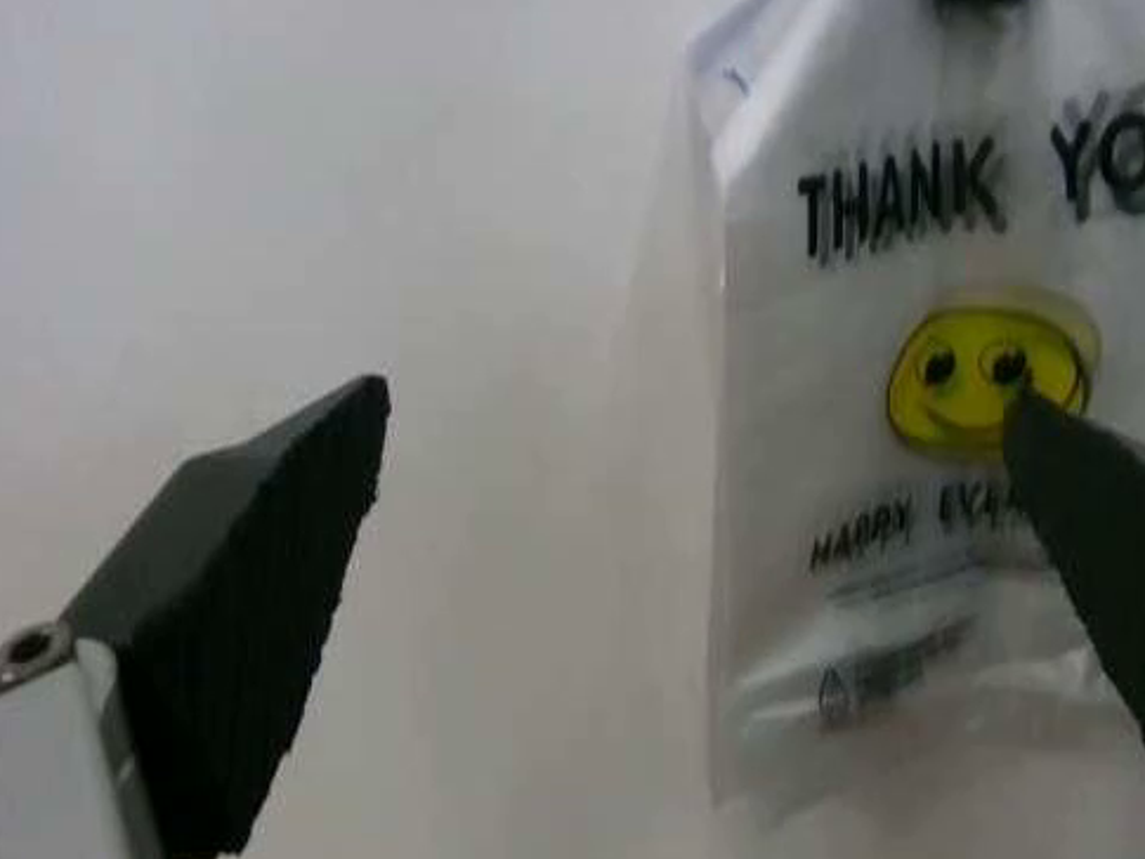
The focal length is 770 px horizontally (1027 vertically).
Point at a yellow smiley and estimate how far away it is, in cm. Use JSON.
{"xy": [964, 364], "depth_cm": 42.7}
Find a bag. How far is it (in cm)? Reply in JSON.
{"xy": [1075, 187], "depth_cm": 39.7}
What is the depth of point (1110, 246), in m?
0.399
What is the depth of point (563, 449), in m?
0.442
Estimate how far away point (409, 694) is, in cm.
46.4
